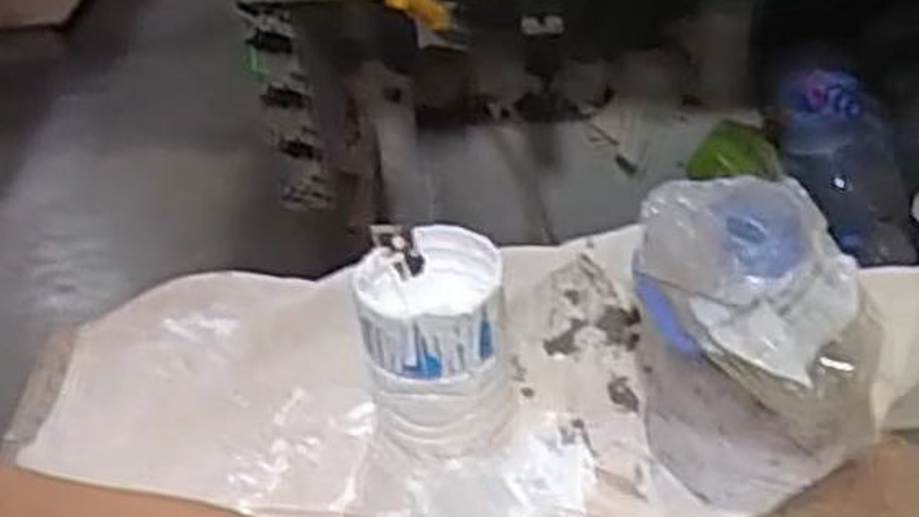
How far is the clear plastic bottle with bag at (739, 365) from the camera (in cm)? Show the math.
Edge pixels: (754, 177), (754, 514)
Real size ~ 14.5 cm
Size in pixels = 514 - 177 = 337 px
Focal length ~ 1090 px
Depth = focal length * real size / size in pixels = 1090 * 14.5 / 337 = 46.9 cm
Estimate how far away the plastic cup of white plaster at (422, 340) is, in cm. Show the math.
Edge pixels: (422, 225), (446, 457)
Real size ~ 10.6 cm
Size in pixels = sqrt((446 - 422)**2 + (457 - 225)**2) = 233 px
Depth = focal length * real size / size in pixels = 1090 * 10.6 / 233 = 49.6 cm
